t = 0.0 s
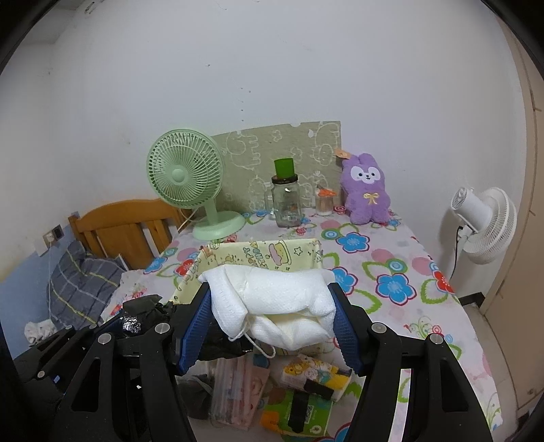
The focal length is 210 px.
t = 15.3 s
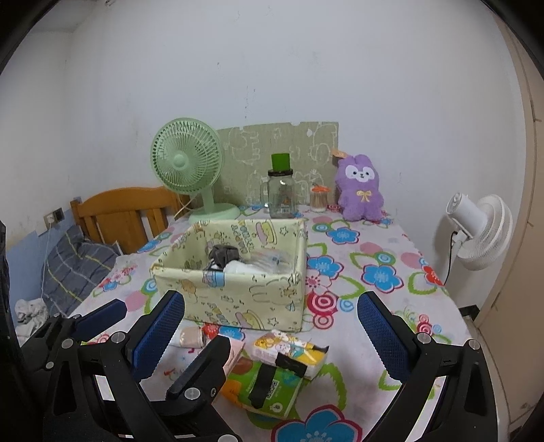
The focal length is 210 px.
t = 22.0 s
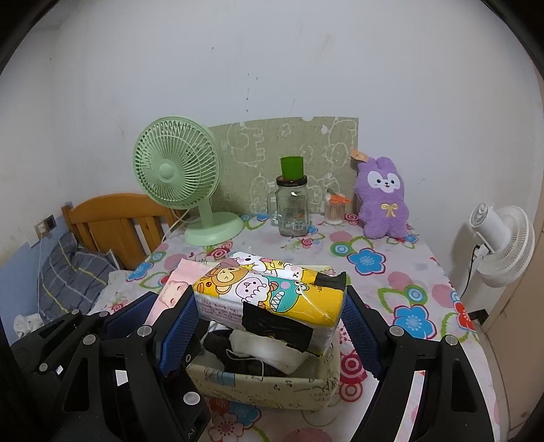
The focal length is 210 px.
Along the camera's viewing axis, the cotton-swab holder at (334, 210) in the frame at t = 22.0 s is 52.6 cm out.
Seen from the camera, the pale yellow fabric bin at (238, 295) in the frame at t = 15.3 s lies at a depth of 23.2 cm.
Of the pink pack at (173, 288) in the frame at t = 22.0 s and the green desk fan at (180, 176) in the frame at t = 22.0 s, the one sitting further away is the green desk fan.
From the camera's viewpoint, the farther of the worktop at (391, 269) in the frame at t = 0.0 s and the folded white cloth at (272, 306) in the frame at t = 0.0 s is the worktop.
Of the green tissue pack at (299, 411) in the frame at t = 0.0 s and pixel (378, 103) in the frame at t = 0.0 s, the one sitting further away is pixel (378, 103) in the frame at t = 0.0 s.
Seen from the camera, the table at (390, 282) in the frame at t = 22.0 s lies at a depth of 33.3 cm.
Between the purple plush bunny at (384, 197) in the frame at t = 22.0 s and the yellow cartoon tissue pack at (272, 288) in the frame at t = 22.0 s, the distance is 45.6 cm.
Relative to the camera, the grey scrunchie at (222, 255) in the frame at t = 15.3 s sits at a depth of 32.9 cm.
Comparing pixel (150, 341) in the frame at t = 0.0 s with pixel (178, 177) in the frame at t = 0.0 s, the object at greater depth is pixel (178, 177) in the frame at t = 0.0 s.
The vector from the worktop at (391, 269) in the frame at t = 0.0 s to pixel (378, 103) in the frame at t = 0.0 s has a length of 50.8 cm.
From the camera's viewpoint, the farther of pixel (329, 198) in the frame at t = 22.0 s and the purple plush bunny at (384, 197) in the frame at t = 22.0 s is pixel (329, 198) in the frame at t = 22.0 s.
